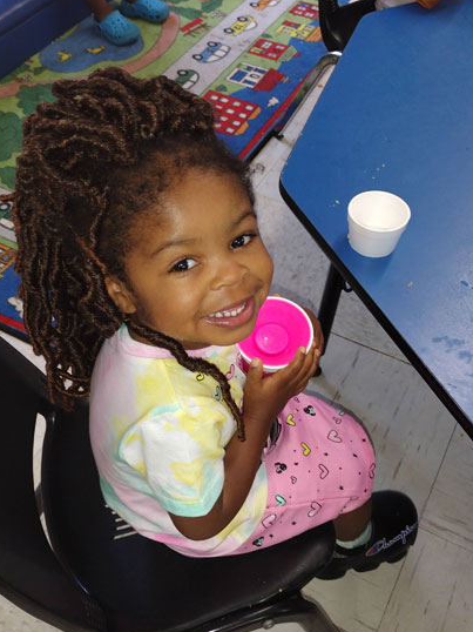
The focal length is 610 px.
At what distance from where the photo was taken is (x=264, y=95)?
2.74 meters

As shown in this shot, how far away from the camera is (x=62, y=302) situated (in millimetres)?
914

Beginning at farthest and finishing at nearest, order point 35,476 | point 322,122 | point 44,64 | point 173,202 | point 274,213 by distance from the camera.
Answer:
point 44,64 → point 274,213 → point 35,476 → point 322,122 → point 173,202

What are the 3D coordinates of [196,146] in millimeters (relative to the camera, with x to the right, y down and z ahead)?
(-53, -223, 803)

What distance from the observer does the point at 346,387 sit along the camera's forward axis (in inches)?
71.2

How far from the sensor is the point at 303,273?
6.87 feet

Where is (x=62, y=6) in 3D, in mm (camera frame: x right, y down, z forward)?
(-835, -1488, 2919)

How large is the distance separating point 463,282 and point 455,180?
26 cm

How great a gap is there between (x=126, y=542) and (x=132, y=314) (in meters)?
0.43

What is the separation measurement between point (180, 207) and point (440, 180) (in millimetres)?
649

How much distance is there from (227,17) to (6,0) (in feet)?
3.67

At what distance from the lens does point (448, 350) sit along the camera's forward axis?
951 millimetres

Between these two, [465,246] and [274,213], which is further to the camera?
[274,213]

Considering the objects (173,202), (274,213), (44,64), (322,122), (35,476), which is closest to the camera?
(173,202)

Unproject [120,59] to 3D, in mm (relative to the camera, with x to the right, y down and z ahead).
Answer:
(-553, -1222, 2897)

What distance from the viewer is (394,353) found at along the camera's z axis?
188 centimetres

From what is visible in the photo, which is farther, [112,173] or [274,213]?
[274,213]

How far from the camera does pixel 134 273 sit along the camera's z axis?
798 mm

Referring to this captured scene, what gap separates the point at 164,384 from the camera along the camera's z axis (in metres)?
0.84

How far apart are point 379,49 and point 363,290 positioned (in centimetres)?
77

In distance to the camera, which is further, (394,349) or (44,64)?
(44,64)

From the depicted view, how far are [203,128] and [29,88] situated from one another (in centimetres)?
222

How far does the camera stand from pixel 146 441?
31.8 inches
